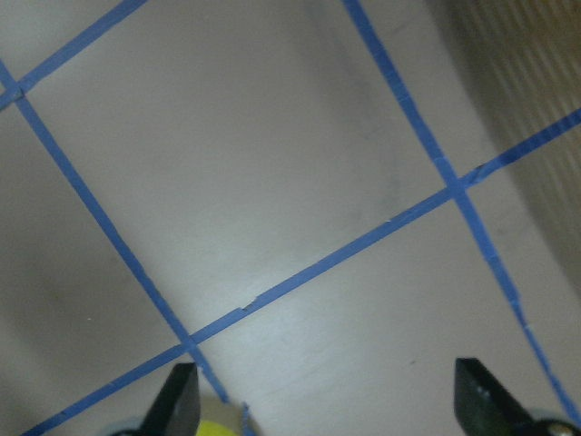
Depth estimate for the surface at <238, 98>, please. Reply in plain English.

The camera is 30.5 centimeters from the surface at <238, 98>.

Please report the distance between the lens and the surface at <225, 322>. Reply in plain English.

Looks like 34.4 centimeters.

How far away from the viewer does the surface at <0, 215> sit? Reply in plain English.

Roughly 33.5 centimeters from the viewpoint.

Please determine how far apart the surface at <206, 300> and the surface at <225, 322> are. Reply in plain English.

Roughly 2.4 centimeters in a straight line.

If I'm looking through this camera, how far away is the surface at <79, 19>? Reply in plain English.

Roughly 30.0 centimeters.

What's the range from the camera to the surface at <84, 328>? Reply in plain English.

The depth is 35.2 centimeters.

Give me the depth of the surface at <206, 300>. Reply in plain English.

34.1 centimeters from the camera.

